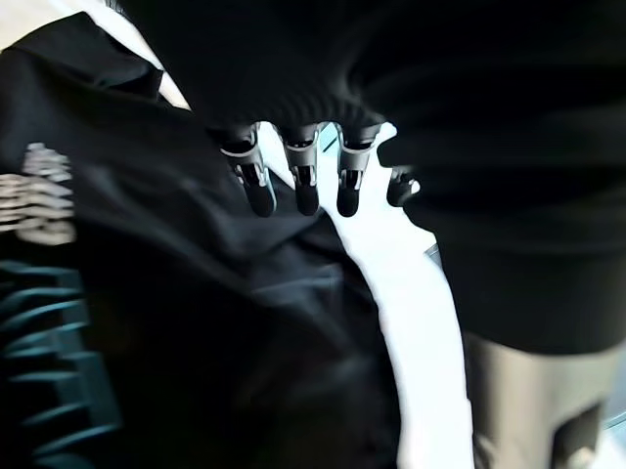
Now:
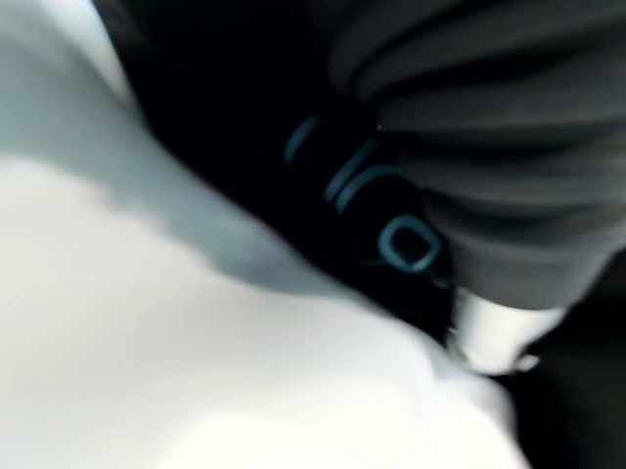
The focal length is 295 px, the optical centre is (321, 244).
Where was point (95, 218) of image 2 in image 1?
out of view
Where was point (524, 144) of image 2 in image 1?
on the gripper
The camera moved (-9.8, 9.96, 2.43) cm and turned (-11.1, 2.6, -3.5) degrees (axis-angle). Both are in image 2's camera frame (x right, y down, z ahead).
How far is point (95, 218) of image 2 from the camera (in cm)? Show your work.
Match in image 1: out of view, so can't triangulate
Depth ≈ 6.1 cm
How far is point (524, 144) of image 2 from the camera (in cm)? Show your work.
Match in image 1: it moves with the camera, so can't triangulate
Depth ≈ 4.2 cm
